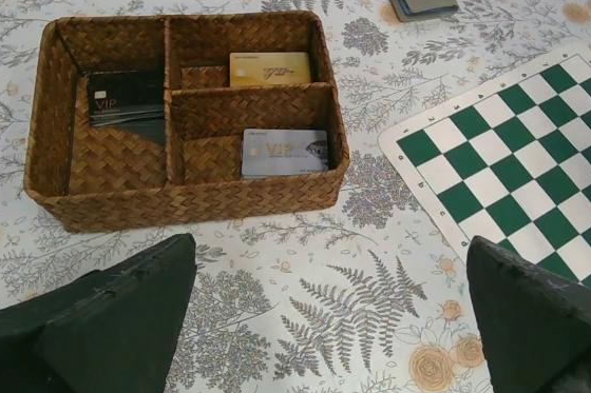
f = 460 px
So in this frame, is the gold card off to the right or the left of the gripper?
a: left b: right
a
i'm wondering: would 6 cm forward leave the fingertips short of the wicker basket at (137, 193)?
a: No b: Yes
b
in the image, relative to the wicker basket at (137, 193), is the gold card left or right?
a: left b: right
b
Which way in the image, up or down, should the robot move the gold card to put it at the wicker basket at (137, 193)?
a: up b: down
b
